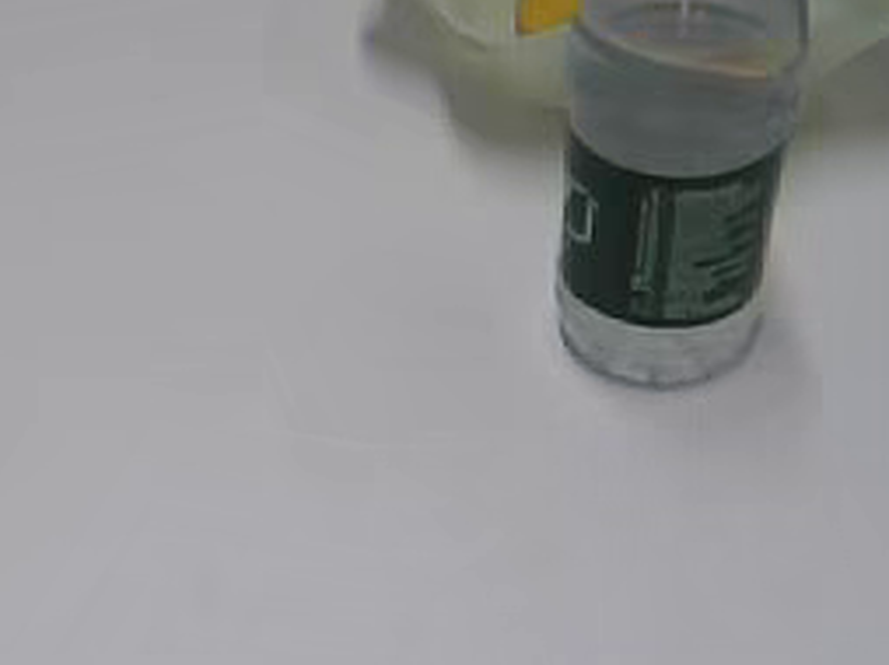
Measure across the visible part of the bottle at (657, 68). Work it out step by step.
True size: about 5.7 cm
Edges: (567, 65), (798, 75)
Size in the image = sqrt((798 - 567)^2 + (75 - 65)^2) = 231 px
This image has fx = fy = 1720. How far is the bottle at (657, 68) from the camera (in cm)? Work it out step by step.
Distance from the camera = focal length * true size / size in the image = 1720 * 5.7 / 231 = 42.4 cm
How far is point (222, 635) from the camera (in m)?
0.438
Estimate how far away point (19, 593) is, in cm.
44.9
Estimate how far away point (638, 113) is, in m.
0.431
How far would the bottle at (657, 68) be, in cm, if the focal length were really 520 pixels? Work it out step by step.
Distance from the camera = focal length * true size / size in the image = 520 * 5.7 / 231 = 12.8 cm
